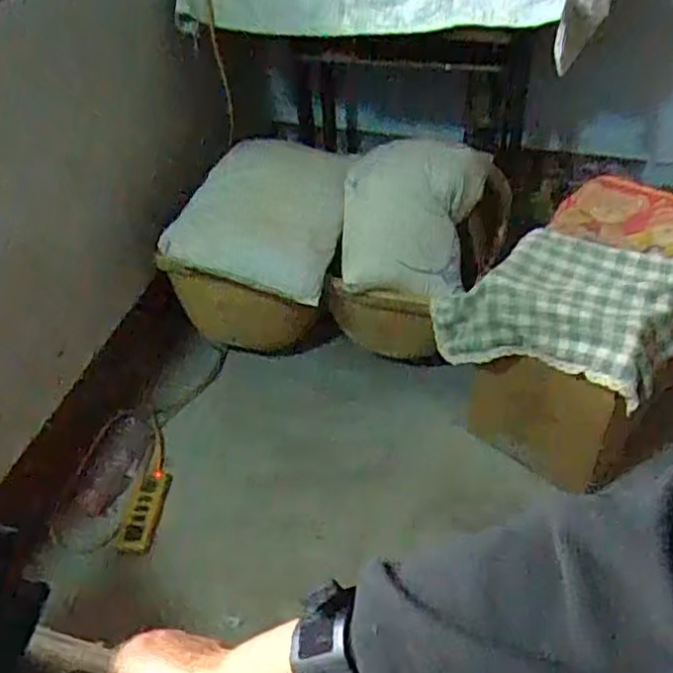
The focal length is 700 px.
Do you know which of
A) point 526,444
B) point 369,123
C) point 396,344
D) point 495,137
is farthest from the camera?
point 369,123

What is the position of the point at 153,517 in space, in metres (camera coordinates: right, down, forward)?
(-0.355, 0.351, 1.356)

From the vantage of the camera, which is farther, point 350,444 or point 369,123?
point 369,123

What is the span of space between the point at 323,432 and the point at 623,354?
0.705 metres

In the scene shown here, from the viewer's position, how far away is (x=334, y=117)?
2175 millimetres

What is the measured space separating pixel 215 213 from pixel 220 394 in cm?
39.7

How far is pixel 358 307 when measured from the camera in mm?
1433

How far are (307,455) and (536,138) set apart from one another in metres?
1.177

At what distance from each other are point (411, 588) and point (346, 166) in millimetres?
1242

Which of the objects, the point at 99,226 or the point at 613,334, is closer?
the point at 613,334

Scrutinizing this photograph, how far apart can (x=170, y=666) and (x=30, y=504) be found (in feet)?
3.228

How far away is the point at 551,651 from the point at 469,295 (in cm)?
101.5

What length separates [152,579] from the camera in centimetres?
127.7

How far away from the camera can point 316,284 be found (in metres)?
1.348

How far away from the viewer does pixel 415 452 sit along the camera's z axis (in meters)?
1.570

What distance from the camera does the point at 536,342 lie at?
1.206 meters

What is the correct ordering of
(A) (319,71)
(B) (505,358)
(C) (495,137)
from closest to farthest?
1. (B) (505,358)
2. (A) (319,71)
3. (C) (495,137)

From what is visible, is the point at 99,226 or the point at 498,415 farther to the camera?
the point at 99,226

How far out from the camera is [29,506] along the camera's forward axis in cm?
124.6

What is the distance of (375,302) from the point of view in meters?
1.395

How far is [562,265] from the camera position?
4.133 ft

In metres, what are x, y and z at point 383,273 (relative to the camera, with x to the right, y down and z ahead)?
(0.098, -0.130, 1.448)

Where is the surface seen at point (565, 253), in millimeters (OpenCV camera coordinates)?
(420, -152, 1280)
